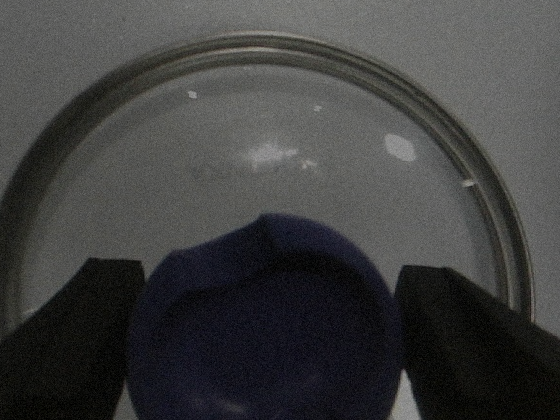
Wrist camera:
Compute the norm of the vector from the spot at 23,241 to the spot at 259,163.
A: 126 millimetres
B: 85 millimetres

B: 85 millimetres

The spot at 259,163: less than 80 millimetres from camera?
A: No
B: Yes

A: No

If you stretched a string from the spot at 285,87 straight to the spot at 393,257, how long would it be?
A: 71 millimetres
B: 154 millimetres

A: 71 millimetres

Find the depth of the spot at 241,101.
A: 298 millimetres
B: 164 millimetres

B: 164 millimetres

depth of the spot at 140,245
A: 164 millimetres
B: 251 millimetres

A: 164 millimetres

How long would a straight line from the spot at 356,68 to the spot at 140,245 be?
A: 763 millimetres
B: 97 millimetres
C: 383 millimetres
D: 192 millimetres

B: 97 millimetres

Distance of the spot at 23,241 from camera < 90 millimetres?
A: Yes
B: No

B: No

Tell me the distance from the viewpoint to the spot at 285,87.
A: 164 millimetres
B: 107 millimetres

A: 164 millimetres

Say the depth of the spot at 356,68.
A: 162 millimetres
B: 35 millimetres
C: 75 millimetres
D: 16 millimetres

A: 162 millimetres

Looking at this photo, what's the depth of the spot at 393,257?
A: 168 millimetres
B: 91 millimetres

A: 168 millimetres

